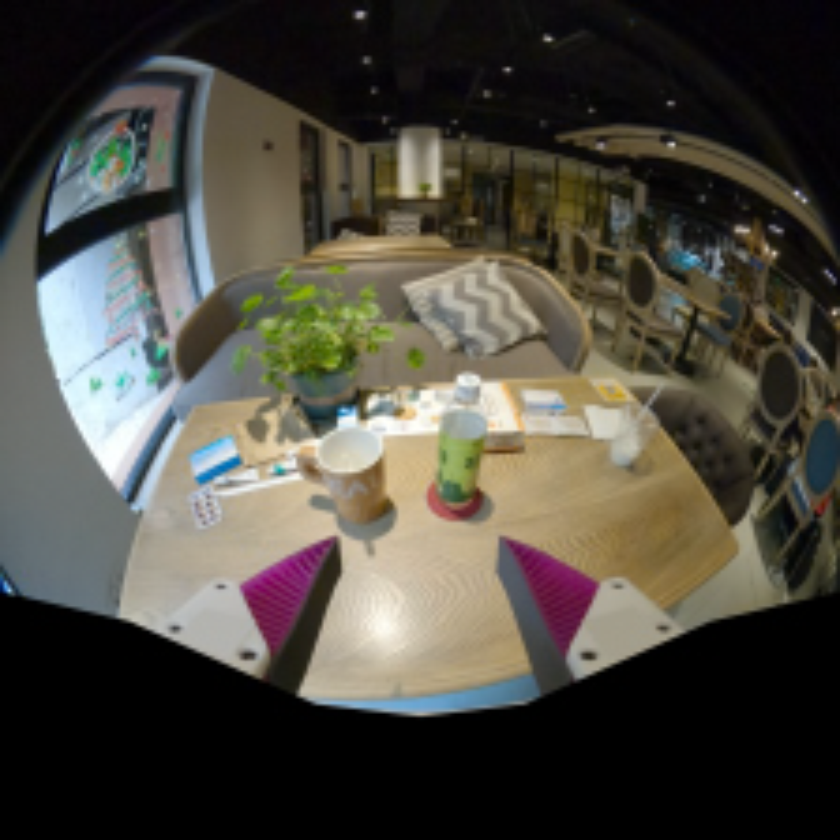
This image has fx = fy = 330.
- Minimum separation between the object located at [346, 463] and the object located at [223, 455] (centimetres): 18 cm
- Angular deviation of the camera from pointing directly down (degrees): 51°
